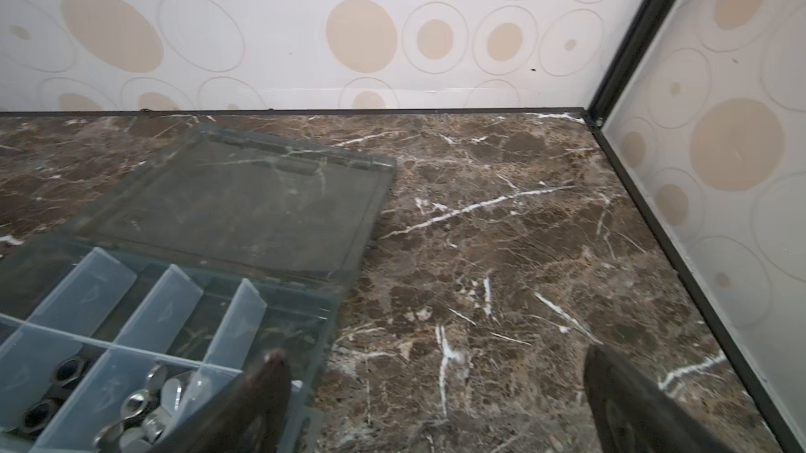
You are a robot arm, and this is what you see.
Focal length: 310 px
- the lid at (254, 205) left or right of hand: Left.
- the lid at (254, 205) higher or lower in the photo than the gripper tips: Higher.
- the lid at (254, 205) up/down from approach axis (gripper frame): 0.102 meters down.
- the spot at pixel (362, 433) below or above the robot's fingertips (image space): Below.
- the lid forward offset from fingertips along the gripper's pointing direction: 0.273 meters.
